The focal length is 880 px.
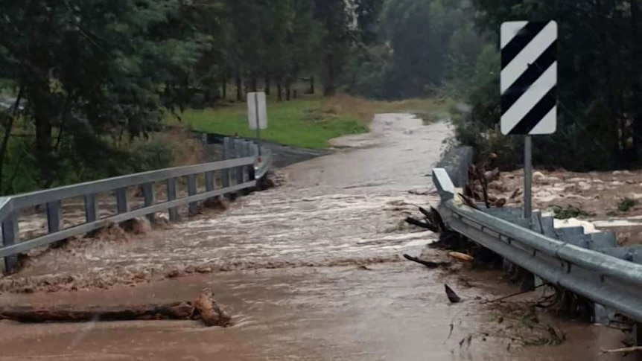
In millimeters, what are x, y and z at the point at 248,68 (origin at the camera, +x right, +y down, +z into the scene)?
(-5394, -8299, 65188)

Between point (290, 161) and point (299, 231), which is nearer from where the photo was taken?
point (299, 231)

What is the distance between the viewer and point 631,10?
24734 millimetres

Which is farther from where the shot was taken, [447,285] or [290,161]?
[290,161]

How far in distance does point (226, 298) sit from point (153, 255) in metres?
3.27

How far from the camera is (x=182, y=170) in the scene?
51.0 feet

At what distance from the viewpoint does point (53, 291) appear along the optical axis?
8.43 meters

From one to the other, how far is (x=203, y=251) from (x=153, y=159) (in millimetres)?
14196

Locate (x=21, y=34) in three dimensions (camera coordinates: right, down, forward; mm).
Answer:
(-6890, -3363, 20219)

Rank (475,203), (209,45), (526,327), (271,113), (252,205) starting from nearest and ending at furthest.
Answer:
(526,327) < (475,203) < (252,205) < (209,45) < (271,113)

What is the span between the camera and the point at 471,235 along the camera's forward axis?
8.40 metres

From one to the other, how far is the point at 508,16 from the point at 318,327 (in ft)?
70.3

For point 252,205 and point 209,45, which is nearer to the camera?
point 252,205

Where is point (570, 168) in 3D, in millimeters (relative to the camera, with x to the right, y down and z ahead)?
(6634, -316, 23297)

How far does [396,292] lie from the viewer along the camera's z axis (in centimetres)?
766

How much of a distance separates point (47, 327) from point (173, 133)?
26951mm

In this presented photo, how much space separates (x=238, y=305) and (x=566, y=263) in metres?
2.88

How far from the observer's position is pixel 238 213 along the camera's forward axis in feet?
53.6

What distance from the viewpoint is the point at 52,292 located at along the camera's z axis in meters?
8.40

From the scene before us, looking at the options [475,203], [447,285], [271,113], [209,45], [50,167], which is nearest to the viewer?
[447,285]

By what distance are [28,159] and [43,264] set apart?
13.7 meters

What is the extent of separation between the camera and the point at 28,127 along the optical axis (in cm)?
2473

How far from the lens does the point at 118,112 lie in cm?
2380
